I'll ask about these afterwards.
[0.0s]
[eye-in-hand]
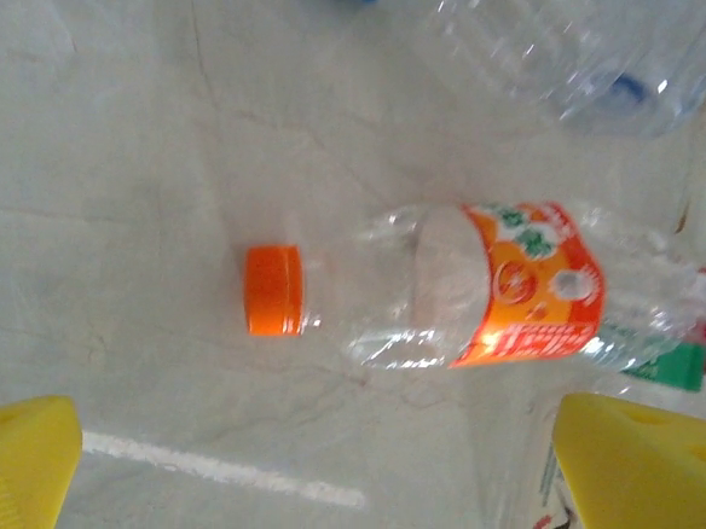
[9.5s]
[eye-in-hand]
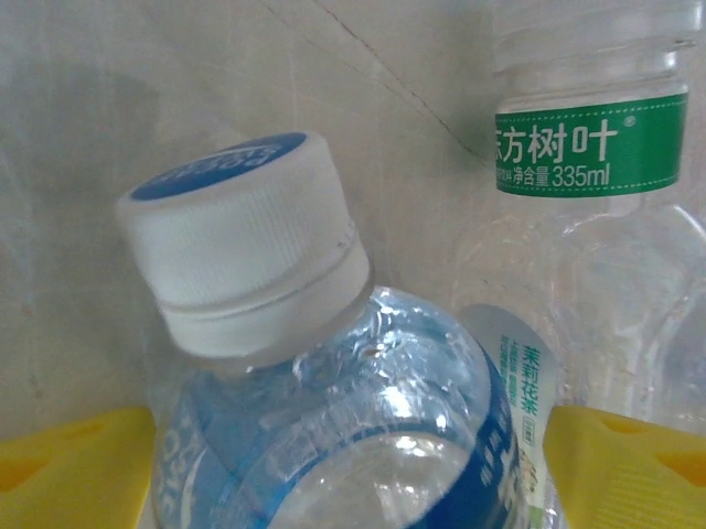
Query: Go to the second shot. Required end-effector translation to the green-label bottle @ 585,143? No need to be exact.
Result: right 49 mm, up 56 mm and forward 23 mm
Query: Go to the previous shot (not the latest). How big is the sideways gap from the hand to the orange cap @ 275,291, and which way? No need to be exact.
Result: left 13 mm
